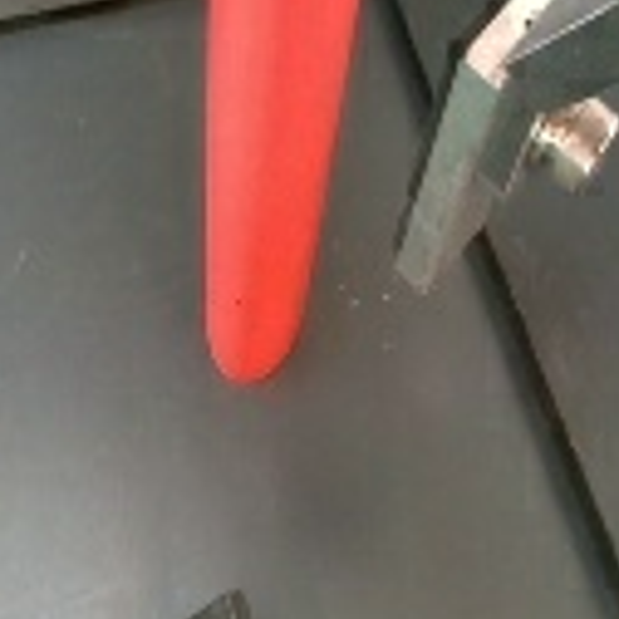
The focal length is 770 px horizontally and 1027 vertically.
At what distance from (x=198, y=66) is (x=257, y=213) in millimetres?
142

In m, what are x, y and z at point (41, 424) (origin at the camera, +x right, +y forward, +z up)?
(-0.094, 0.264, -0.031)

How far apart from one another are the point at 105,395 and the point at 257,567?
0.07m

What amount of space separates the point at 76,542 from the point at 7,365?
5.6 cm

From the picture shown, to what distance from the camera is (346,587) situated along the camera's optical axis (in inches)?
10.20

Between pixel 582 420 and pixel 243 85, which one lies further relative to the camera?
pixel 582 420

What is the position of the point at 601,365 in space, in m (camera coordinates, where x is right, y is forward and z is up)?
(0.095, 0.273, -0.013)

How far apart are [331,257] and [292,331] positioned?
0.131 feet

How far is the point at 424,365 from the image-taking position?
0.29m

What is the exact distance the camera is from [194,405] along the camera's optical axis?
0.899ft

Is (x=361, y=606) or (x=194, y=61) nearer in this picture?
(x=361, y=606)

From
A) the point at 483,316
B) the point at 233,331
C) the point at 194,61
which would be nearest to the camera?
the point at 233,331

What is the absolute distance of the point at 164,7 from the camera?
337 mm

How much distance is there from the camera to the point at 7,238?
11.31 inches

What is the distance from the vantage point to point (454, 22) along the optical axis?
1.057 feet

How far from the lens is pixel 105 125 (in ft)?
1.02

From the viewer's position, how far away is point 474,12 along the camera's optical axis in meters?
0.32

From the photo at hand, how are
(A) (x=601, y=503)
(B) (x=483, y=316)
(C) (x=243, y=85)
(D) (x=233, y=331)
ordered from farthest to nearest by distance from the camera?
(B) (x=483, y=316) > (A) (x=601, y=503) > (D) (x=233, y=331) > (C) (x=243, y=85)

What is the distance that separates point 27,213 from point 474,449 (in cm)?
17.9

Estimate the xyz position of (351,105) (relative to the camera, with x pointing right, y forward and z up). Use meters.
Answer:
(0.017, 0.330, 0.066)

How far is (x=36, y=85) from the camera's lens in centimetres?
31.4

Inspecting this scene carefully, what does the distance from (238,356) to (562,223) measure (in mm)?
121

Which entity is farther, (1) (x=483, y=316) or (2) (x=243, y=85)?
(1) (x=483, y=316)
